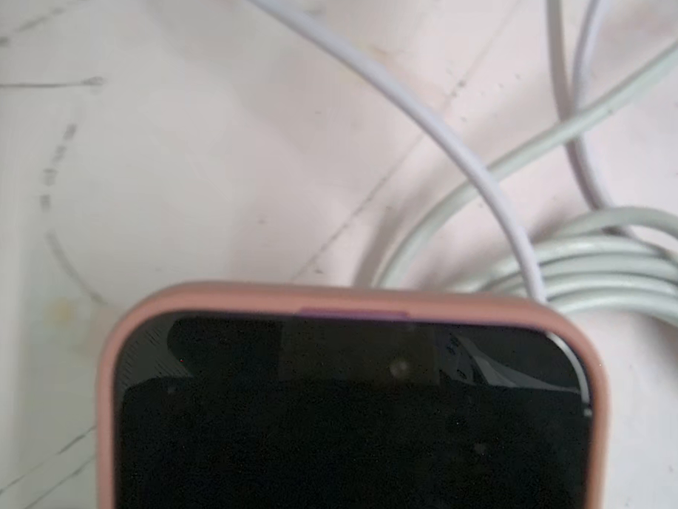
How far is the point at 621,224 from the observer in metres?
0.129

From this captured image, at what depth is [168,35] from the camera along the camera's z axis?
0.135 metres

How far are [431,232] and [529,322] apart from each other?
0.058 m

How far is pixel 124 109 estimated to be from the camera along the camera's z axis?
0.438 ft

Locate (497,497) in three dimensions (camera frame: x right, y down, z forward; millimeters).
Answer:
(23, 32, 72)

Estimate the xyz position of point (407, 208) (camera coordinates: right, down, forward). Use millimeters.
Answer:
(19, -12, 138)

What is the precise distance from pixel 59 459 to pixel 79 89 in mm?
91

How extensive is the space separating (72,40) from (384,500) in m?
0.133

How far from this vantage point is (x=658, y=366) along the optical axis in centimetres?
14.0

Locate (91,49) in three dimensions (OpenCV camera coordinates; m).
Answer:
(-0.067, -0.052, 0.134)

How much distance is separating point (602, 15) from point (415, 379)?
0.401ft

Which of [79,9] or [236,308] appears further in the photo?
[79,9]

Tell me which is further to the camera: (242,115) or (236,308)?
(242,115)

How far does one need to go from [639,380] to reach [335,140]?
0.105m

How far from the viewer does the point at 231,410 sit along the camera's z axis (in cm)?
7.1

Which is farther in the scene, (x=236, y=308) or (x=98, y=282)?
(x=98, y=282)

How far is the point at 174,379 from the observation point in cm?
7.0

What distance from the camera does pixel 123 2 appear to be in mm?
135

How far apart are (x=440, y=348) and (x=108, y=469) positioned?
0.049 meters

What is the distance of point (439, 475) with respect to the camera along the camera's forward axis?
0.072 metres

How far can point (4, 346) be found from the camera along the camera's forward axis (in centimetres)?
13.0
